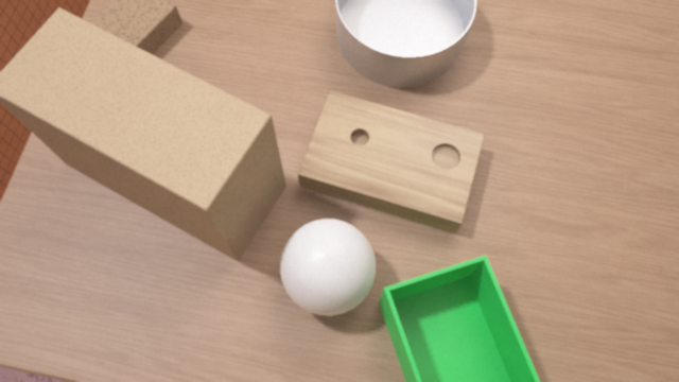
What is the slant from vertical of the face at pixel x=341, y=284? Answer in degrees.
52°
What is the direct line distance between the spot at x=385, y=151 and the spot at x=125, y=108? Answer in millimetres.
192 millimetres
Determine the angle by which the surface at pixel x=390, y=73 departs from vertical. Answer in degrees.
2°
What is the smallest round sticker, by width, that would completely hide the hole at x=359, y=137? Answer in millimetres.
15 millimetres
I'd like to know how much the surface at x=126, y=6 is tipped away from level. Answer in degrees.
0°
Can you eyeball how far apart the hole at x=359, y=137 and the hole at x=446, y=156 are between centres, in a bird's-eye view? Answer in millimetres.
68 millimetres
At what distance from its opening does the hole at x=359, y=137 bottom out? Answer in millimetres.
9 millimetres
